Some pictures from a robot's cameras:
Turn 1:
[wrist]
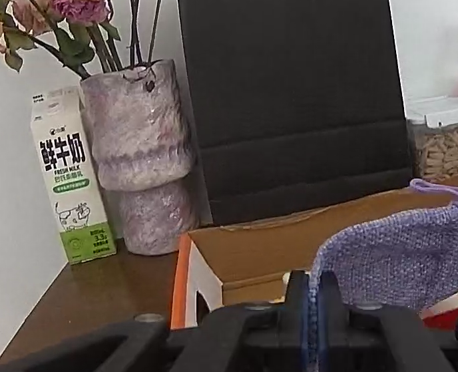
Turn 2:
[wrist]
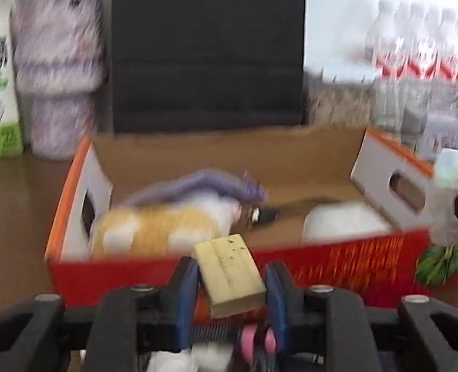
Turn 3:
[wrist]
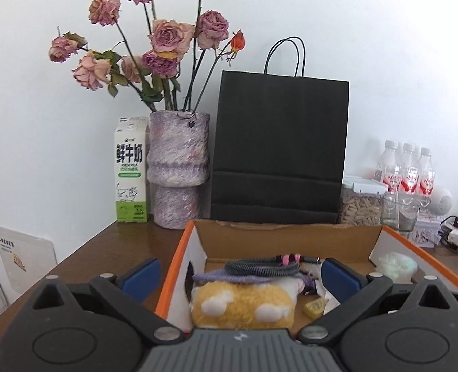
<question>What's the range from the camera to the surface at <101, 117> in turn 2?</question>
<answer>Approximately 61.6 centimetres.</answer>
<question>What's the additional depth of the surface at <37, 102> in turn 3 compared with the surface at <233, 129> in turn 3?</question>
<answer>Approximately 13.3 centimetres.</answer>
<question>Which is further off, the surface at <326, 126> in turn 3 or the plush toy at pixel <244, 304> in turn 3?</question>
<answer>The surface at <326, 126> in turn 3 is deeper.</answer>
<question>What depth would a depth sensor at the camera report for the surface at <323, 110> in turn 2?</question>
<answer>Roughly 59.2 centimetres.</answer>
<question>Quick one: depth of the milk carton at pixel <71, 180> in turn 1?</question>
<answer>It's 64.1 centimetres away.</answer>
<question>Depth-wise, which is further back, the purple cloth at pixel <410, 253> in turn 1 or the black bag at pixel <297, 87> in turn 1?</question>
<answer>The black bag is further away.</answer>
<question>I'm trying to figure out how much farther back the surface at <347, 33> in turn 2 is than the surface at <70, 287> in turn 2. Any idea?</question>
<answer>by 40.0 centimetres</answer>
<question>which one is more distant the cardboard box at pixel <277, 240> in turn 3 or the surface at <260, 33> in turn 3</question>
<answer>The surface at <260, 33> in turn 3 is deeper.</answer>
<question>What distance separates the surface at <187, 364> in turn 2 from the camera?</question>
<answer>24.6 centimetres, roughly.</answer>
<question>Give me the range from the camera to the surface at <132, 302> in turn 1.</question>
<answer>It's roughly 53.3 centimetres from the lens.</answer>
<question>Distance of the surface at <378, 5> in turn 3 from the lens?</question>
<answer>46.2 centimetres.</answer>
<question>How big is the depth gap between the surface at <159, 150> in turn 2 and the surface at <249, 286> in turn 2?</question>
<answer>That's about 32.5 centimetres.</answer>
